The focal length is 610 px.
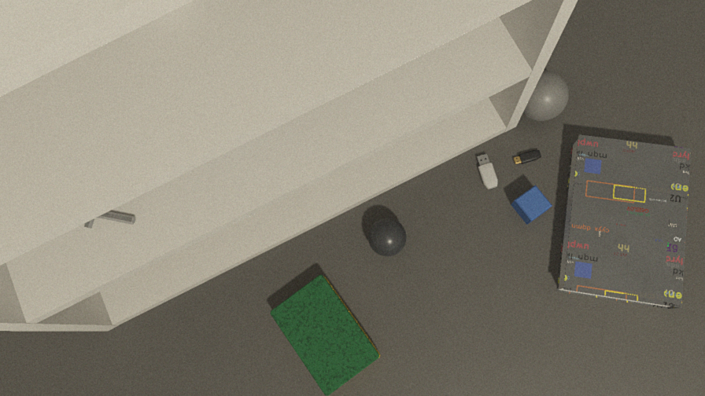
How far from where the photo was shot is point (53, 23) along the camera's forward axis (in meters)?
0.237

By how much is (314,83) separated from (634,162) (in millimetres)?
425

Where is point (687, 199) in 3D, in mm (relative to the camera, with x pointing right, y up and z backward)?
(354, -1, -644)

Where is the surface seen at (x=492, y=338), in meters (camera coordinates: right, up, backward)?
(0.153, -0.153, -0.664)

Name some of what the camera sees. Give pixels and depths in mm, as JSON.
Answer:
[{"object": "book", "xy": [625, 221], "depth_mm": 646}, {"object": "plug", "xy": [527, 156], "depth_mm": 697}, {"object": "ball", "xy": [548, 97], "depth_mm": 661}, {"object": "sponge", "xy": [325, 335], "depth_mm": 659}]

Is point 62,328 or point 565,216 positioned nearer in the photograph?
point 62,328

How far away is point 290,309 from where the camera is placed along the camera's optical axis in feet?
2.194

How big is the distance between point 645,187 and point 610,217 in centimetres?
5.1

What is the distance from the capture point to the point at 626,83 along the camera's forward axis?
0.710m

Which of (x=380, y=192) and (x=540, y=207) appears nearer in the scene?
(x=540, y=207)

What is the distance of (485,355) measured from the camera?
2.170 ft

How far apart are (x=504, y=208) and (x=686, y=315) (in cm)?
22.0

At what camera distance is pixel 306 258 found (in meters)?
0.704

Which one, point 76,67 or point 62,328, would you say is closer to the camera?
point 76,67

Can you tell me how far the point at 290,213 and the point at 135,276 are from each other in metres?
0.194

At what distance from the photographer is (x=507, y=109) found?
2.172 ft

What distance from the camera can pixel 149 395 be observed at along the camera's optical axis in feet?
2.259

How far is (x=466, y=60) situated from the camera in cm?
55.3
